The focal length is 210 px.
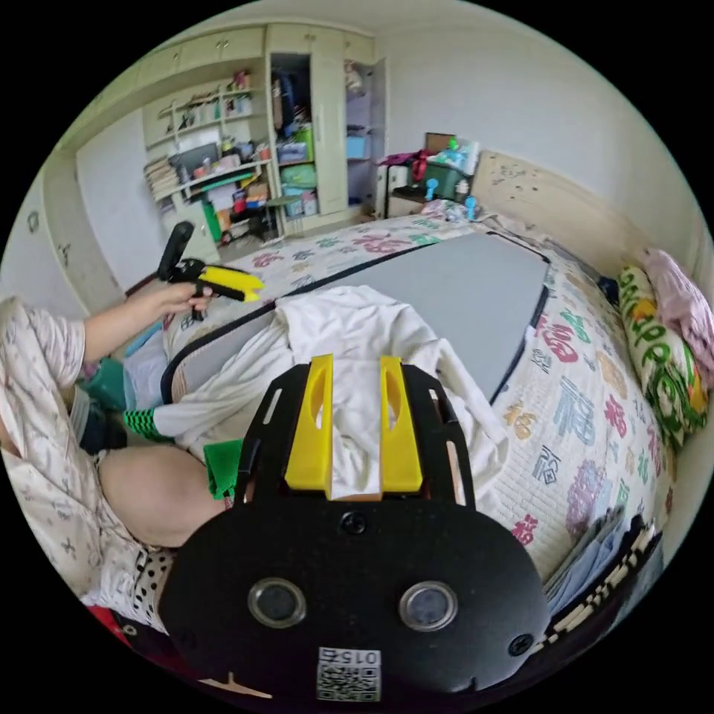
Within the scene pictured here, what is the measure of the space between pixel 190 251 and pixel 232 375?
3.350m

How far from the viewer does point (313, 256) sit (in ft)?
3.716

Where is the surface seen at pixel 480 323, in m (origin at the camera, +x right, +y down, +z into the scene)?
(0.464, -0.146, 0.682)

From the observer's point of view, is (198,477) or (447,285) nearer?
(198,477)

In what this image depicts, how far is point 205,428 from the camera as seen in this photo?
413 millimetres

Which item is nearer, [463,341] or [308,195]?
[463,341]

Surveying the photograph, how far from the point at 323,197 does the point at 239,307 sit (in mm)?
3725

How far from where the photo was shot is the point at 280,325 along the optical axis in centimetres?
69.2

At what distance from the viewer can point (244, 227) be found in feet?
10.084

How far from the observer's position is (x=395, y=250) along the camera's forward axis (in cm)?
118.5

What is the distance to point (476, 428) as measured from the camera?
0.437 meters

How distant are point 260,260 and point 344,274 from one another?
1.966 ft

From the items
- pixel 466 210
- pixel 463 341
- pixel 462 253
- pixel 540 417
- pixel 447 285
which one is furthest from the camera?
pixel 466 210

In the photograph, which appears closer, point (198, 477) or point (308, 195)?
point (198, 477)

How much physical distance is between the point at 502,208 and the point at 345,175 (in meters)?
2.900

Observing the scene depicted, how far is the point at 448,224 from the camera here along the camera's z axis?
1.766 meters

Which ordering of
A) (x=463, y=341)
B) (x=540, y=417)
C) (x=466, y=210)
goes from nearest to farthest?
(x=540, y=417) < (x=463, y=341) < (x=466, y=210)

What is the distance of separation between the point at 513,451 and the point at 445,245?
1381 mm

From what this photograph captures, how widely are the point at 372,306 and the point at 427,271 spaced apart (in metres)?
0.453

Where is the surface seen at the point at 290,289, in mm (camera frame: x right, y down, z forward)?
(-280, -329, 878)

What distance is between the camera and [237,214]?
2816 mm

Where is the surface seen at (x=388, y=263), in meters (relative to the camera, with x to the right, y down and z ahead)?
(0.182, -0.522, 1.021)

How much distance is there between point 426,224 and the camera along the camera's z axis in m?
1.699
